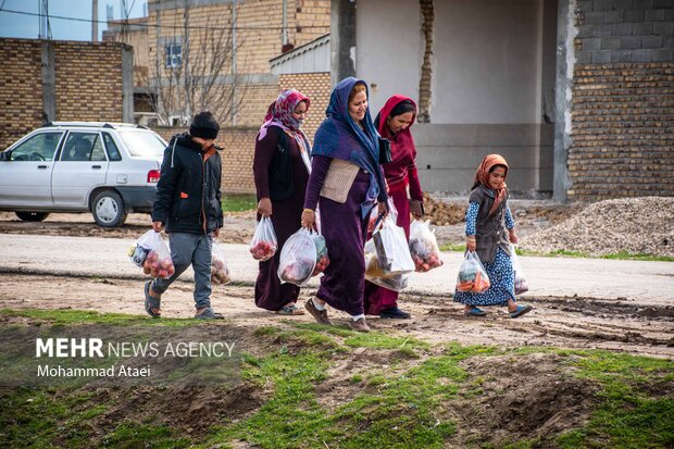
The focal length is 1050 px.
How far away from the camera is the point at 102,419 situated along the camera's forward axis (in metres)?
7.05

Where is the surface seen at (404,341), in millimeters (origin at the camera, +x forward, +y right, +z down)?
(7301, 474, 819)

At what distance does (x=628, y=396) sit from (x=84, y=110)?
83.0 feet

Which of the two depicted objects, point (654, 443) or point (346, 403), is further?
point (346, 403)

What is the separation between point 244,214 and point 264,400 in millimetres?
16178

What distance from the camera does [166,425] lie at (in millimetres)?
6836

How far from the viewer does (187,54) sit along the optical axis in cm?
3841

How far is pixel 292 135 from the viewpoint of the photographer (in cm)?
899

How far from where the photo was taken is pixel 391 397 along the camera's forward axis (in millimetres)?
6207

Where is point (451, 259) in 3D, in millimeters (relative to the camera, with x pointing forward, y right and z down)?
(13703, 1502, 456)

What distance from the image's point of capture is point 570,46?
2014 cm

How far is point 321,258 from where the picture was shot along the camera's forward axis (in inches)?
316

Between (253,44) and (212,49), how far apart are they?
2222 mm

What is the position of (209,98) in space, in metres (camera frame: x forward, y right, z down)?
(39.09, -4.77, -4.71)

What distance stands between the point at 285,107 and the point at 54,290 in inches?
136

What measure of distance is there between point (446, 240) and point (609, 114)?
4.89 metres

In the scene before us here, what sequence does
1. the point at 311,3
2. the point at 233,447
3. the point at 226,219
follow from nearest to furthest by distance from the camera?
the point at 233,447 < the point at 226,219 < the point at 311,3

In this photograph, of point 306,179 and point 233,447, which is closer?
point 233,447

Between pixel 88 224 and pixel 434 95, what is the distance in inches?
348

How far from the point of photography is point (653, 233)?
1553 cm

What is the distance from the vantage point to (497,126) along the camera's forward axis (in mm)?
24469

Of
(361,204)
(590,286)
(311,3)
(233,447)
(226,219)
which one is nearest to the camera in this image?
(233,447)
